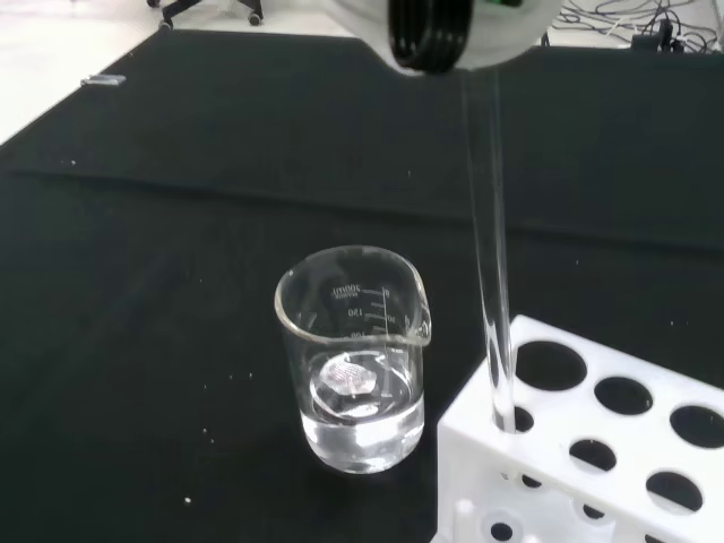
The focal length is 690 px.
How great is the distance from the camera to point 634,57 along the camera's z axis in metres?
0.702

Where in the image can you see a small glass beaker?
(356, 356)

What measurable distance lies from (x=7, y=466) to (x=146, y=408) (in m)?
0.074

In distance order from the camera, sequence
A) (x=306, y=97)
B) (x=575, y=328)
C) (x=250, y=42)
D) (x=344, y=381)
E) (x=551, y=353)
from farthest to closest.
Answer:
(x=250, y=42) > (x=306, y=97) > (x=575, y=328) > (x=344, y=381) > (x=551, y=353)

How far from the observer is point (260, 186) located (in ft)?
1.854

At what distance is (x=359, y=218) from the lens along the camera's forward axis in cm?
51.9

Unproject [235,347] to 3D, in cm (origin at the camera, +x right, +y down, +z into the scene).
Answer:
(-7.9, 4.6, 42.4)

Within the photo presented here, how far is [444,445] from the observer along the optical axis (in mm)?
269

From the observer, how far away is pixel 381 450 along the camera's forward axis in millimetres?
339

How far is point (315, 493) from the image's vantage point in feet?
1.122

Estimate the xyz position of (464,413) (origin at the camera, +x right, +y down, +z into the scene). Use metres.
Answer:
(0.038, 0.054, 0.264)

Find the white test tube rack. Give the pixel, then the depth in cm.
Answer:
[611,454], 25.1 cm

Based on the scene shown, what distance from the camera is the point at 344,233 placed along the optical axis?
50.7cm

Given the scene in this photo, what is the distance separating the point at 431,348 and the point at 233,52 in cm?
51.3

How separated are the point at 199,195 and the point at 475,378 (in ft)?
1.153

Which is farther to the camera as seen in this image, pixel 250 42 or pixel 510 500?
pixel 250 42

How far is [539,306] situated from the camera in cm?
43.4

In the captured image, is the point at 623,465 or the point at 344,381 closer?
the point at 623,465

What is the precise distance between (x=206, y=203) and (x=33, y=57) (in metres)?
2.704

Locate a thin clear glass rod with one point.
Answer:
(489, 250)
